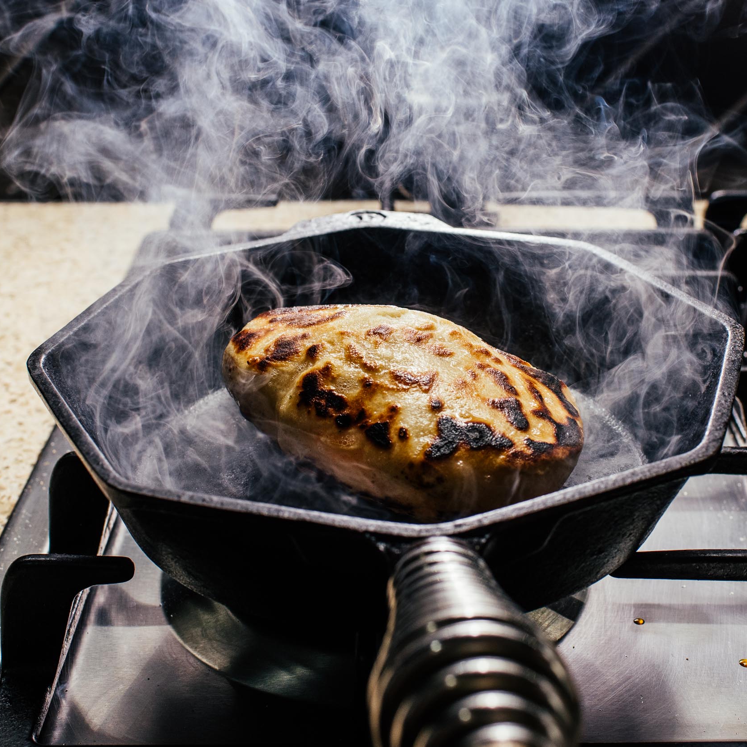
Question: What would the stove burner @ (291,652) measure tip to tip?
Answer: 14.7 cm or so.

Question: Would you mind estimating how wide the naan bread @ (404,407) is?
Answer: 7.7 cm

Question: Depth to the stove burner @ (291,652), please.
Answer: Looks like 36.6 cm.

Question: how long is the naan bread @ (404,407)
Answer: around 14.9 cm

